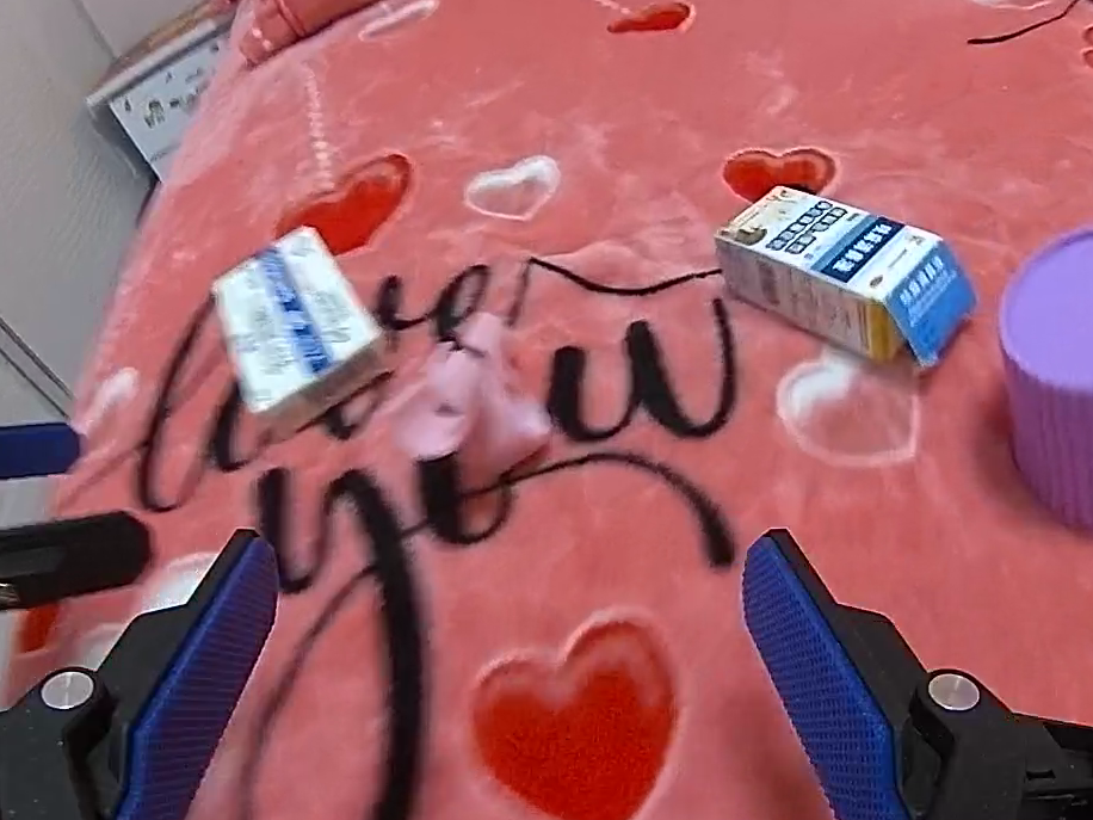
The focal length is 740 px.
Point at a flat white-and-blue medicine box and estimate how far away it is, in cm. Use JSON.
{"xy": [300, 334], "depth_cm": 29.5}
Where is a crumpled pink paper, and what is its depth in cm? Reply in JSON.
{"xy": [474, 406], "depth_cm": 21.9}
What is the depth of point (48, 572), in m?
0.130
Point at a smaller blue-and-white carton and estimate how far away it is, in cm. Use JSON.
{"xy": [843, 270], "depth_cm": 19.9}
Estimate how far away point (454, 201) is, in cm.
36.0
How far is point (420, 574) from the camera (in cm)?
21.7
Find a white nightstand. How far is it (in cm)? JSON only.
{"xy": [158, 96], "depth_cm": 152.2}
